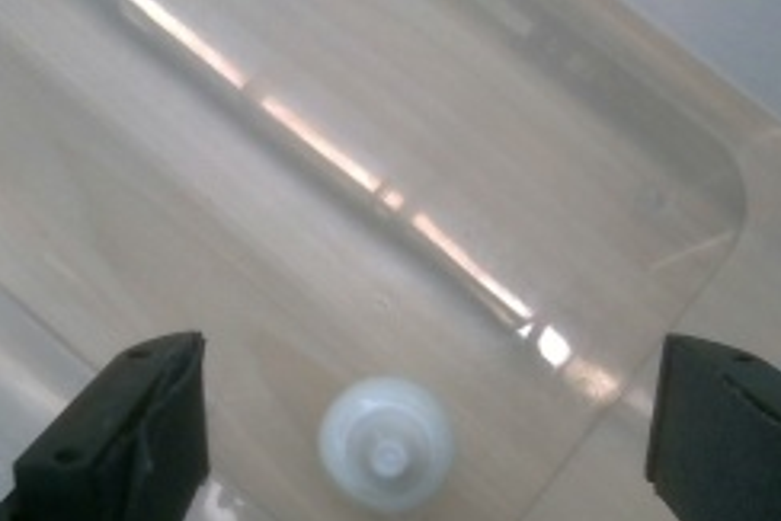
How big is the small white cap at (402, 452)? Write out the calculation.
Real span ≈ 4.0 cm
Edges: (332, 406), (444, 480)
Apparent span = √((444 - 332)² + (480 - 406)²) = 134 px
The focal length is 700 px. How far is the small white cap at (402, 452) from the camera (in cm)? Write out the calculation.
Depth = focal length × real span / apparent span = 700 × 4.0 / 134 = 20.9 cm
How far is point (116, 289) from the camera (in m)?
0.212
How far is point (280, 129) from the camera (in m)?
0.216
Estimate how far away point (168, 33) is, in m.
0.219
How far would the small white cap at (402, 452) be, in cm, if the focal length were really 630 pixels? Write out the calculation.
Depth = focal length × real span / apparent span = 630 × 4.0 / 134 = 18.8 cm
